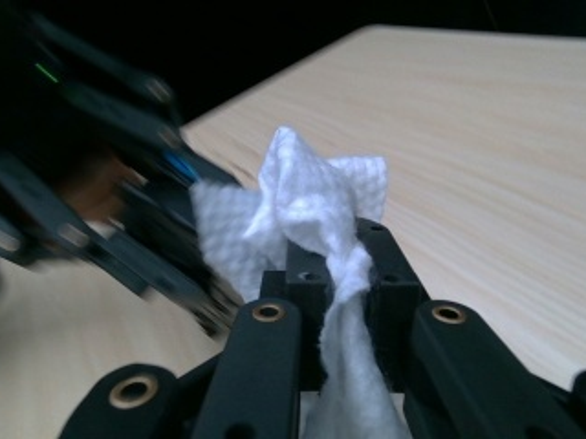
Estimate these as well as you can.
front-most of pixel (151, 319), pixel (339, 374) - pixel (339, 374)
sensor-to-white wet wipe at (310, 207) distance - 3.4 inches
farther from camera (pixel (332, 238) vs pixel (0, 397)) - pixel (0, 397)
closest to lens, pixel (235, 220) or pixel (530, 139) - pixel (235, 220)
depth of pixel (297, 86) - 20.6 inches
